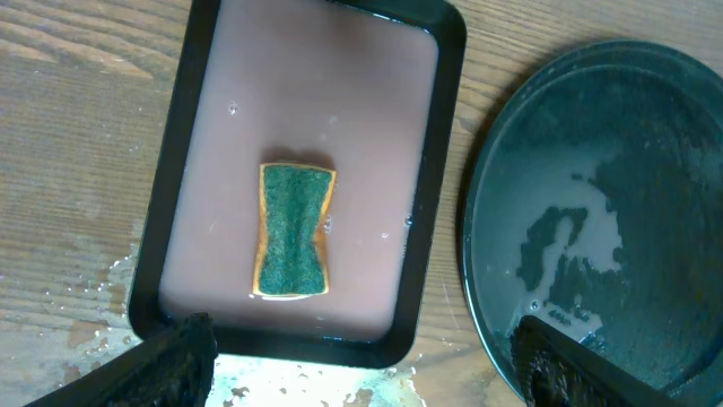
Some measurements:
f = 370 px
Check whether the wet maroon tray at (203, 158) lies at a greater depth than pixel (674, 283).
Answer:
No.
